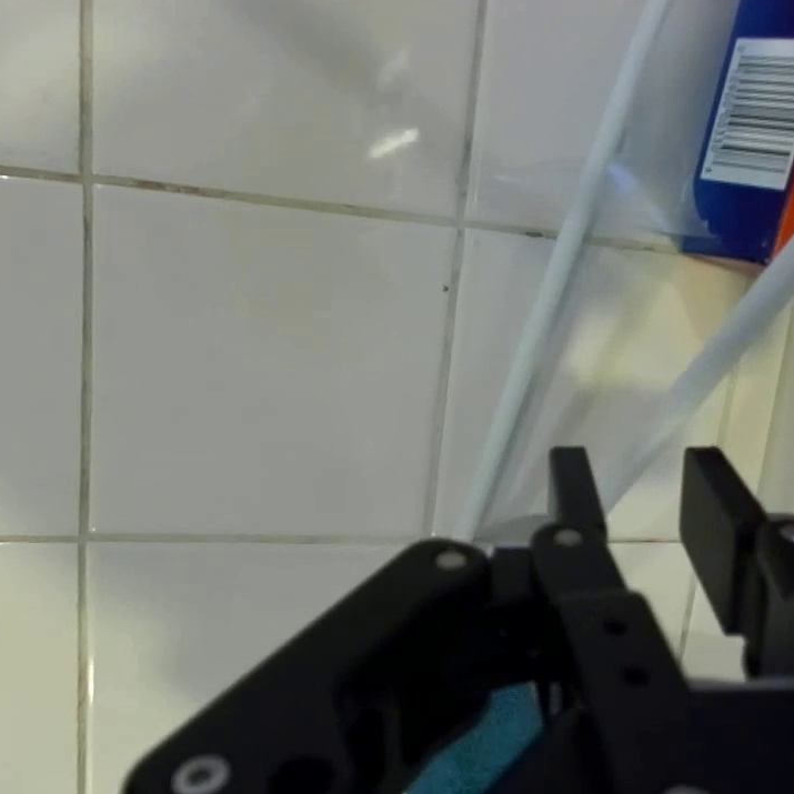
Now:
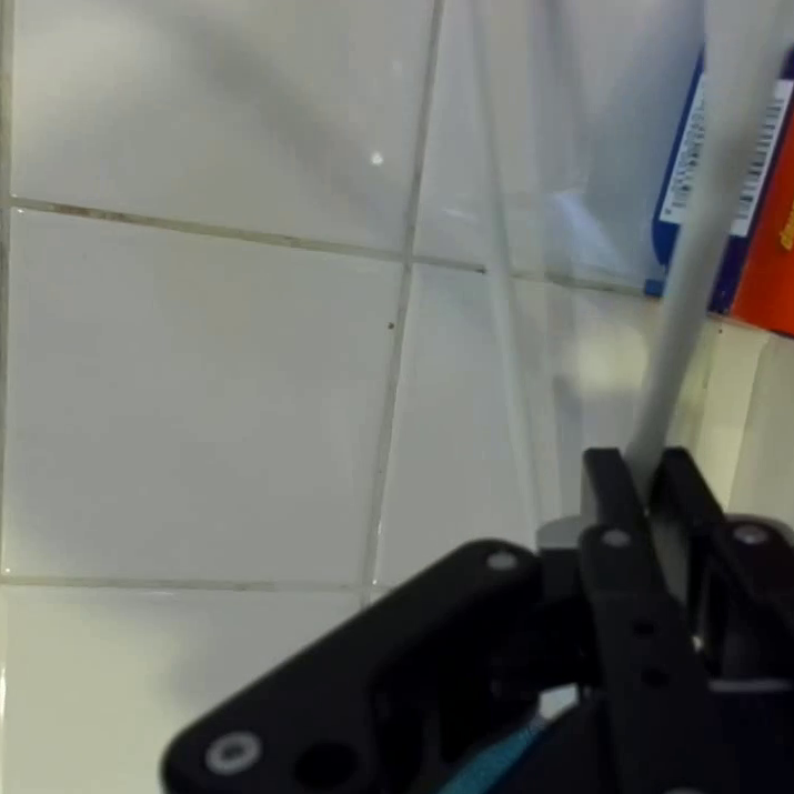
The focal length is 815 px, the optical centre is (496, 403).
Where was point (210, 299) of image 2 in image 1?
[277, 267]
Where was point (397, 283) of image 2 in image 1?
[450, 248]
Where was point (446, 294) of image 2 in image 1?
[497, 257]
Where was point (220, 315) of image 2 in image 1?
[287, 282]
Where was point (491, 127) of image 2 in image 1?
[536, 95]
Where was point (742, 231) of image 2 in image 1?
[780, 185]
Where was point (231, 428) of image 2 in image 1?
[298, 389]
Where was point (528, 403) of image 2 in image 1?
[574, 360]
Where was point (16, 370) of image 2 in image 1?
[99, 338]
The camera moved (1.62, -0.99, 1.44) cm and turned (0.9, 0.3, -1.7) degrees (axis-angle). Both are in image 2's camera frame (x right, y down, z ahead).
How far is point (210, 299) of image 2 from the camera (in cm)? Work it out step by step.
Match in image 1: (277, 267)
Lens distortion: small
Without the rotation = (277, 267) rotated by (-0.9, -0.3, 1.7) degrees = (277, 273)
Disparity in x = 277 - 210 = 67 px
Pixels from centre = 277 - 496 = -219 px
Depth = (focal length × move right - pixels from centre × move ahead) / disparity = (815 × 1.62 - (-219) × 1.44) / 67 = (1320.3 - (-315.36)) / 67 = 1635.66 / 67 = 24.4 cm
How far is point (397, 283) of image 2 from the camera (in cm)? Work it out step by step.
Match in image 1: (450, 248)
Lens distortion: small
Without the rotation = (450, 248) rotated by (-0.9, -0.3, 1.7) degrees = (450, 260)
Disparity in x = 450 - 397 = 53 px
Pixels from centre = 450 - 496 = -46 px
Depth = (focal length × move right - pixels from centre × move ahead) / disparity = (815 × 1.62 - (-46) × 1.44) / 53 = (1320.3 - (-66.24)) / 53 = 1386.54 / 53 = 26.2 cm
